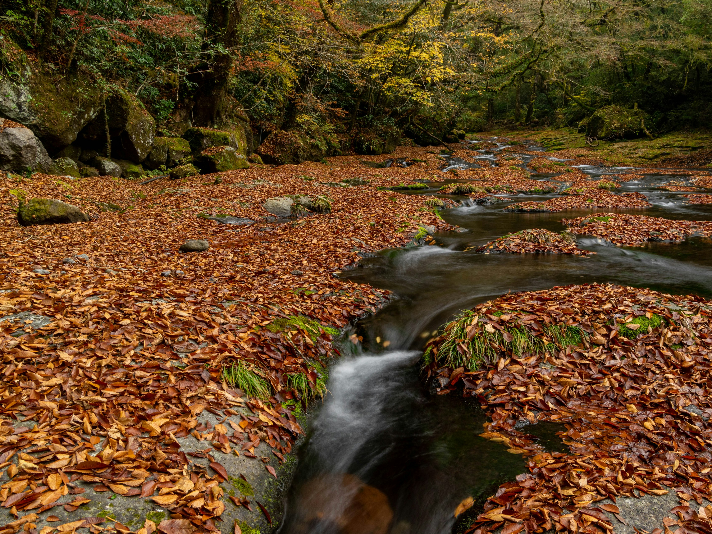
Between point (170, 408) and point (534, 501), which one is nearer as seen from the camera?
point (534, 501)

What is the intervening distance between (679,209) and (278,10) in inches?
716

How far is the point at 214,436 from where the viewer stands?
3.24 m

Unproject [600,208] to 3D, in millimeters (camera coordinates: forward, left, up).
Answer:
(14689, -9427, 2256)

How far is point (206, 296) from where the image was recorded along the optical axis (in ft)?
17.9

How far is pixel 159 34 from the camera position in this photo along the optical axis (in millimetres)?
14491

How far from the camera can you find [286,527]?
324cm

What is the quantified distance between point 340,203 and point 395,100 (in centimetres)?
1944

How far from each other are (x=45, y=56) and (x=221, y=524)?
15035 mm

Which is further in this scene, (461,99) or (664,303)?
(461,99)

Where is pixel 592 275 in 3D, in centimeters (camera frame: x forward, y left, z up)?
(757, -470, -16)

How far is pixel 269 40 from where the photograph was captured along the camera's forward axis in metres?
18.7

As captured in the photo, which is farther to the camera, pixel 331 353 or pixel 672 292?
pixel 672 292

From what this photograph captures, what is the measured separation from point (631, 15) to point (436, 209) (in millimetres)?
25721

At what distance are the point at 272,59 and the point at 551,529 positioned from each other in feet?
71.8

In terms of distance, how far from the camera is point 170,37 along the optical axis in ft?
50.1

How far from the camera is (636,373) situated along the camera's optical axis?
4228 mm

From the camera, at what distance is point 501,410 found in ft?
13.4

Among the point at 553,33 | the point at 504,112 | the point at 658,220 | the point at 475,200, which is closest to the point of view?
the point at 658,220

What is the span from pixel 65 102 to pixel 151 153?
3487 millimetres

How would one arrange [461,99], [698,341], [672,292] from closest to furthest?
[698,341]
[672,292]
[461,99]

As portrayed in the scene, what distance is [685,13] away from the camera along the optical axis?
24.2 meters

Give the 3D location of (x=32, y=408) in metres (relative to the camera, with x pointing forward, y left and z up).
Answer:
(3.02, 2.45, -1.07)
